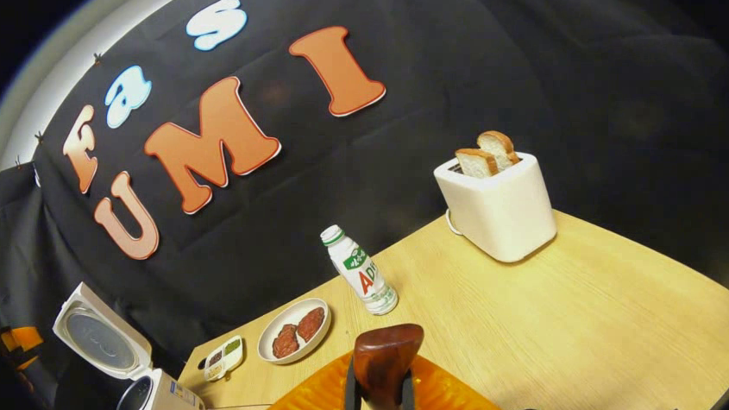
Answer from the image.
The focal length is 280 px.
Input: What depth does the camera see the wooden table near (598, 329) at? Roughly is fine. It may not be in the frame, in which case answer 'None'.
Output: 8in
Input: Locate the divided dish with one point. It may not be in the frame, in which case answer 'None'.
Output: (223, 355)
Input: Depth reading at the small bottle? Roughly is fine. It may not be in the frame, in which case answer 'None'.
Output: 17in
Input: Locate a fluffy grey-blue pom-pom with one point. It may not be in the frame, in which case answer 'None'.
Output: None
